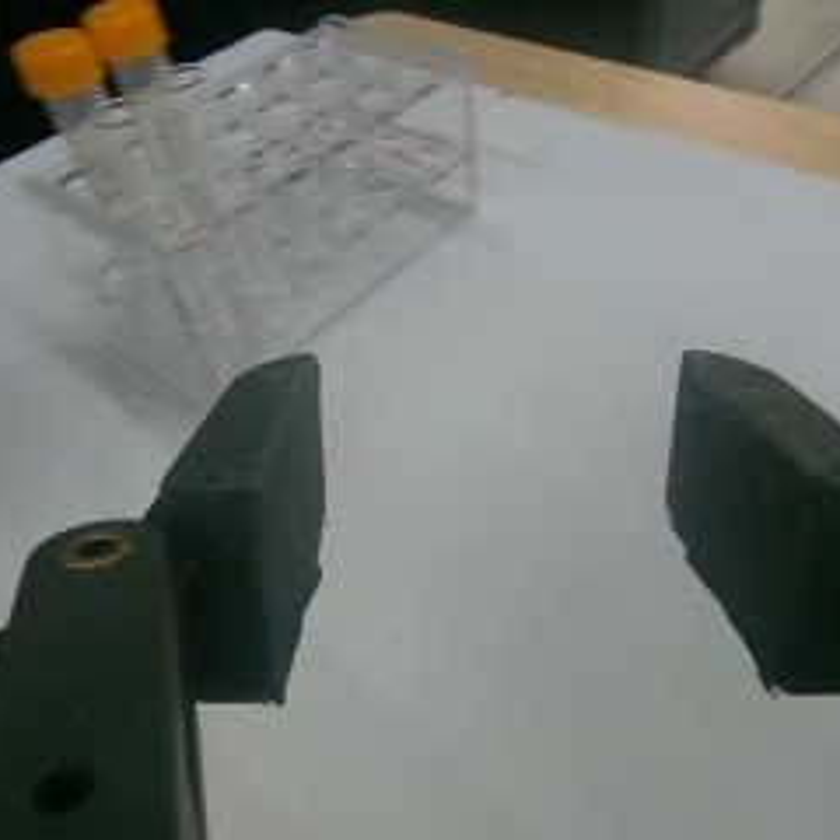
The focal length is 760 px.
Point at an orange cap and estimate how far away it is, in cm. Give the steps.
Pixel: (54, 61)
Opposite edges: (22, 76), (93, 48)
Size in the image = √((93 − 22)² + (76 − 48)²) = 76 px
Actual size ≈ 2.1 cm
Depth = focal length × actual size / size in the image = 760 × 2.1 / 76 = 21.0 cm
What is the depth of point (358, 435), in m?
0.265
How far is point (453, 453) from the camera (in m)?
0.256
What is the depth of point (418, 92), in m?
0.285
